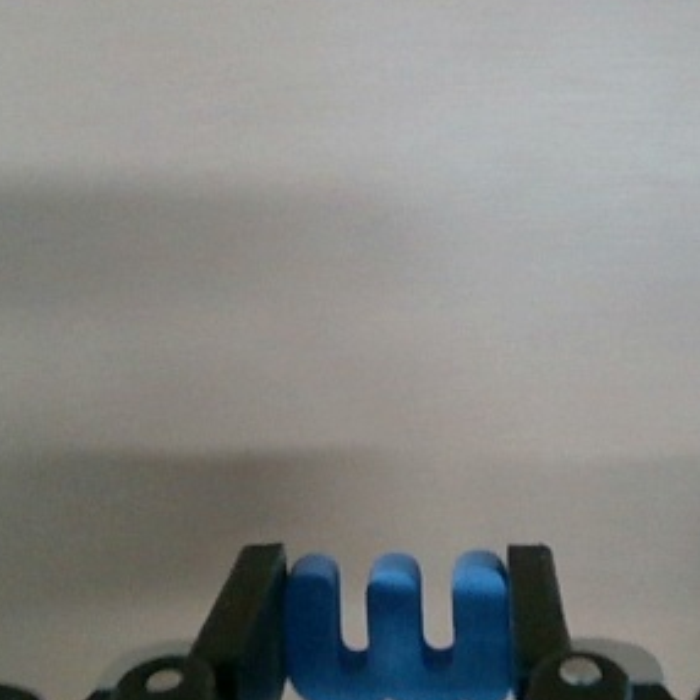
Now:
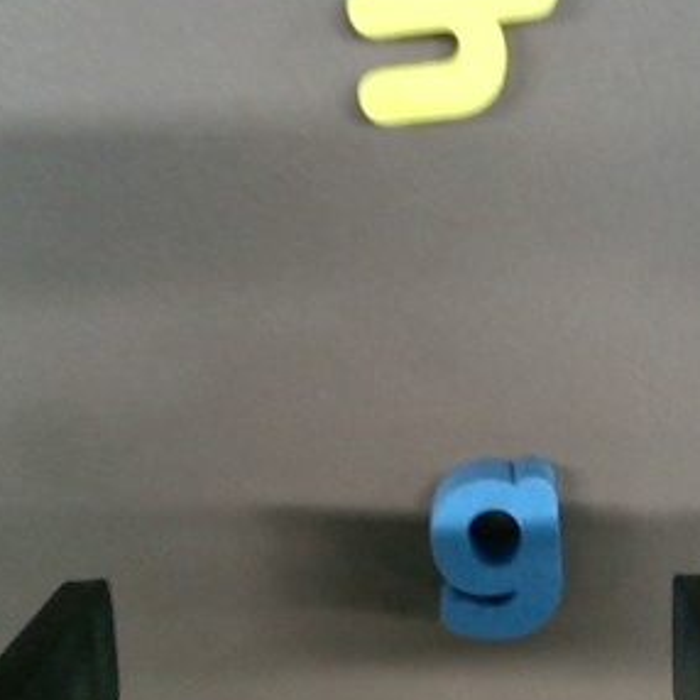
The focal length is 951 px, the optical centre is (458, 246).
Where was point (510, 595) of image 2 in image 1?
out of view
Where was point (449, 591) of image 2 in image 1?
out of view
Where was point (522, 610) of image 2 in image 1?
out of view
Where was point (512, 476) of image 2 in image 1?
out of view
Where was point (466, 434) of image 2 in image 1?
out of view
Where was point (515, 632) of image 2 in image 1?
out of view
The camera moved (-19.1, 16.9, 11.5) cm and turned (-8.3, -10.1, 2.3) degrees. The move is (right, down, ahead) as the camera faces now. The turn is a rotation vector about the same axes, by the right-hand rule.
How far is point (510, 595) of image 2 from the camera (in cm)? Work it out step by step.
Same point in image 1: out of view, so can't triangulate
Depth by eye ≈ 17.6 cm
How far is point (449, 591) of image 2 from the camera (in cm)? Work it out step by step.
Same point in image 1: out of view, so can't triangulate
Depth by eye ≈ 17.7 cm
